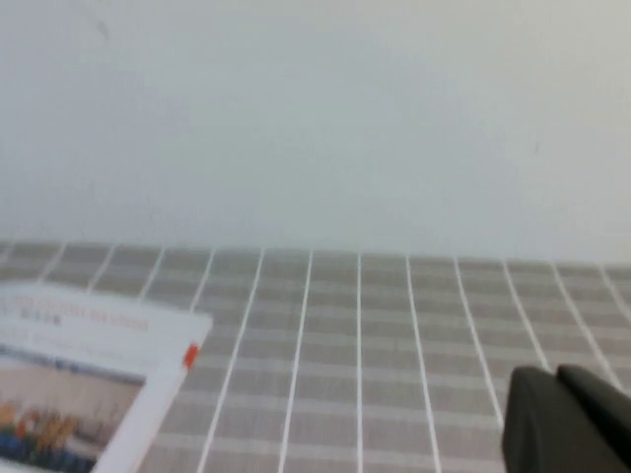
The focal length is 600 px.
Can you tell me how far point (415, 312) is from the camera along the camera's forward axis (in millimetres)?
522

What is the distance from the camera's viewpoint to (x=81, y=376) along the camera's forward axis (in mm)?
422

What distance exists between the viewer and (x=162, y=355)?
44.8 cm

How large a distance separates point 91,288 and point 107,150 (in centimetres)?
12.7

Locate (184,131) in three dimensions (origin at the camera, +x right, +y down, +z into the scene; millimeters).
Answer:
(-116, -106, 538)

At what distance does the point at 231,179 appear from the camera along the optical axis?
0.563 metres

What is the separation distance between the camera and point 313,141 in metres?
0.540

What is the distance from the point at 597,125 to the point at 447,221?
153 mm

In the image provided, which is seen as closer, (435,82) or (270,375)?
(270,375)

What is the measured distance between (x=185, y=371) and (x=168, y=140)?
0.221m

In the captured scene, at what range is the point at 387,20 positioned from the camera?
482 mm

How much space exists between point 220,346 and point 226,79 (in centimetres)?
22.5

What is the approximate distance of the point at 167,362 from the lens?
442mm

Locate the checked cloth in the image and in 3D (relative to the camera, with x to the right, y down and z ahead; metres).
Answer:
(355, 326), at (0.035, 0.064, 0.498)

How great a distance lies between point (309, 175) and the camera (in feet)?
1.832

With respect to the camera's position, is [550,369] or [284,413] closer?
[284,413]

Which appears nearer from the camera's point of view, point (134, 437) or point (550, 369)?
point (134, 437)

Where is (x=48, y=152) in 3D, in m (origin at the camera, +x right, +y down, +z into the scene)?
(-0.243, -0.089, 0.554)
